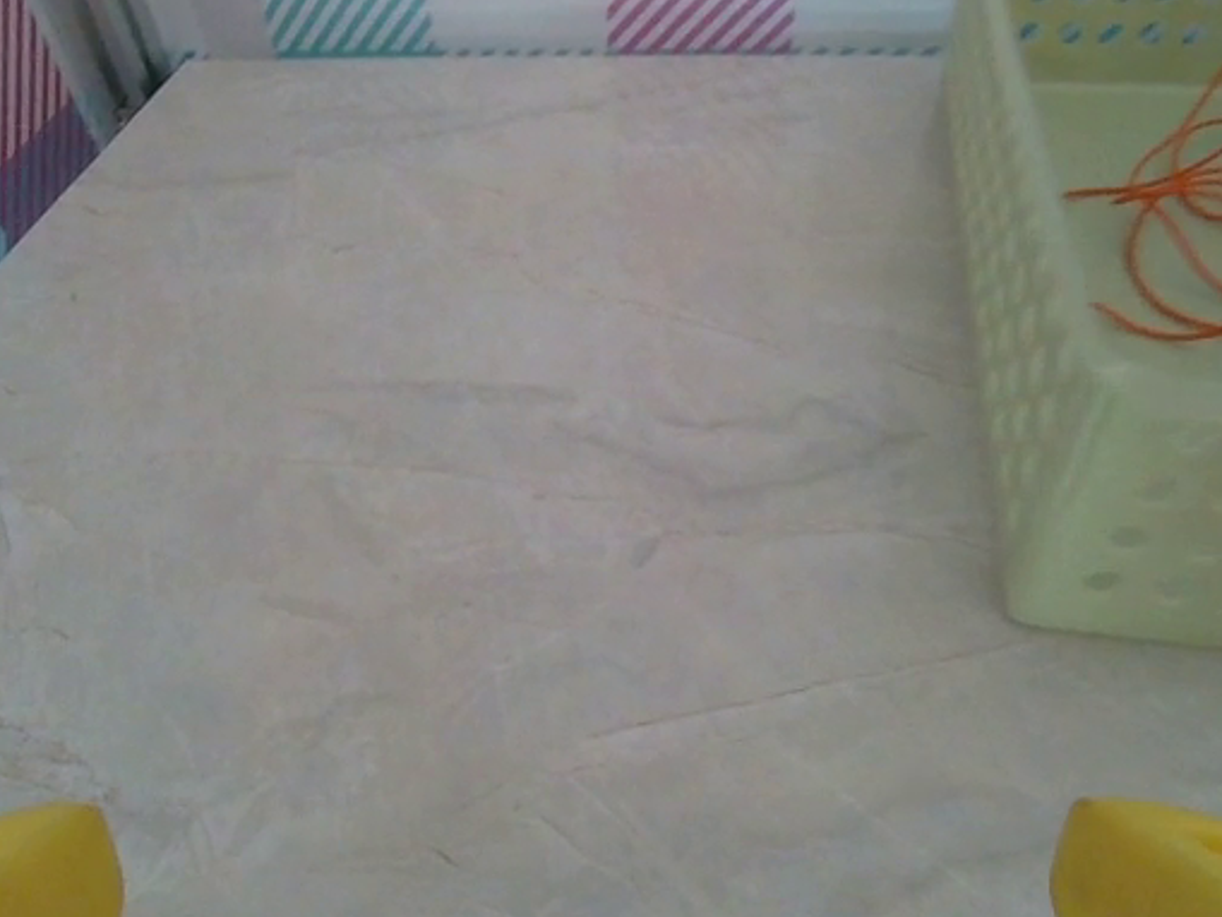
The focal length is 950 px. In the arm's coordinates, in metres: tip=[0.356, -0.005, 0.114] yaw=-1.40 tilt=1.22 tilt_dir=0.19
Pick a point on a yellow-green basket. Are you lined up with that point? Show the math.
Yellow-green basket: pixel (1165, 519)
Where the gripper would land if lowered vertically: below the picture
Error right in the picture ≈ 0.109 m
Error up in the picture ≈ 0.080 m
Picture right, in the arm's axes = (cos(yaw), sin(yaw)) = (cos(-1.40), sin(-1.40)) = (0.170, -0.985)
Picture up, in the arm's axes = (-sin(yaw), cos(yaw)) = (0.985, 0.170)
Move = error right × picture right + error up × picture up = 0.109 × (0.170, -0.985) + 0.080 × (0.985, 0.170) = (0.097, -0.094) m
Target = tip + move = (0.356, -0.005) + (0.097, -0.094) = (0.453, -0.099) m
Length of the move = √(0.097² + (-0.094)²) = 0.135 m
Lined up (within 0.02 m)? 0.135 ≥ 0.02, so no
